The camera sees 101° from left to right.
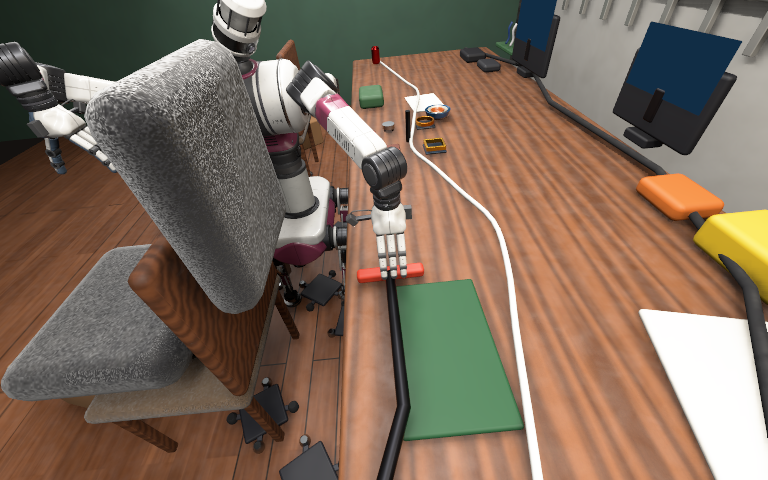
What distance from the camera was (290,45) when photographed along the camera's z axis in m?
2.270

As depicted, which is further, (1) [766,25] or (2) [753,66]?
(2) [753,66]

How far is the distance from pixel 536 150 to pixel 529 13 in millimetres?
1139

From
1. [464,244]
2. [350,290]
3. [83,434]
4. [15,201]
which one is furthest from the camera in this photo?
[15,201]

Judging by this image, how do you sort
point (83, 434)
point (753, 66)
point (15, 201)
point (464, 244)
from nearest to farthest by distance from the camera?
point (464, 244)
point (83, 434)
point (753, 66)
point (15, 201)

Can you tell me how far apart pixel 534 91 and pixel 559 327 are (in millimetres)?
1593

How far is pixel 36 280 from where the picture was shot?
210.8 cm

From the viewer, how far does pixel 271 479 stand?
46.81 inches

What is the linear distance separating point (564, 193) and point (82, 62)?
5166 mm

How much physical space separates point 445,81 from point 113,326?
82.73 inches

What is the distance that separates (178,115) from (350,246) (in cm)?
55.4

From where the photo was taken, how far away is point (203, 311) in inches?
30.59

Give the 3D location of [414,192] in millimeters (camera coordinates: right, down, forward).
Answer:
(111, -172, 1148)

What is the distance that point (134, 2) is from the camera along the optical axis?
3307mm

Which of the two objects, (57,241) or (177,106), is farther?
(57,241)

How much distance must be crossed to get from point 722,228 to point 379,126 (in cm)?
131.7

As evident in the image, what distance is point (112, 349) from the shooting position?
849 millimetres

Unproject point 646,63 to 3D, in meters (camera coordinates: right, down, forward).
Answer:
(0.994, -0.668, 1.197)

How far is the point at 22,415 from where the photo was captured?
4.732 feet

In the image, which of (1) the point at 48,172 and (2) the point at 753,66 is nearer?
(2) the point at 753,66

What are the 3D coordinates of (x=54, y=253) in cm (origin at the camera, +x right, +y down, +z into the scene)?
(-240.5, 9.9, 230.8)

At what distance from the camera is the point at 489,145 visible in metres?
1.370

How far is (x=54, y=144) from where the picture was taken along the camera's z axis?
30.02 inches
